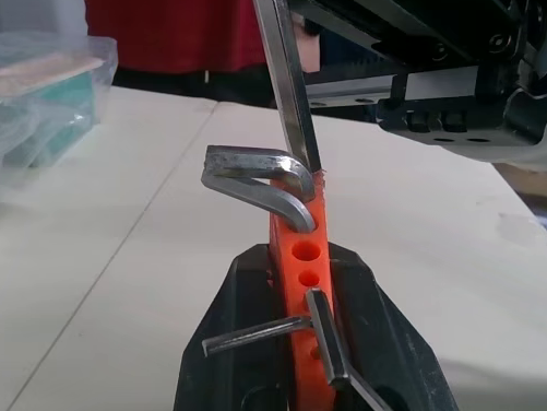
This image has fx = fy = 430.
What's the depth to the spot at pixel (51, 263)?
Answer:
Roughly 29.5 centimeters
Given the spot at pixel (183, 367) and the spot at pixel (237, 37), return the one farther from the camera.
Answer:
The spot at pixel (237, 37)
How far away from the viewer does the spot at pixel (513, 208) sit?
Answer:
Roughly 49.0 centimeters
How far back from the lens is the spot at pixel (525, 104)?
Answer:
Roughly 10.8 centimeters
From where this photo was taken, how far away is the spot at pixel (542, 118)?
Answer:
Roughly 11.5 centimeters
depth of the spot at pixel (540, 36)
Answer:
Roughly 11.0 centimeters
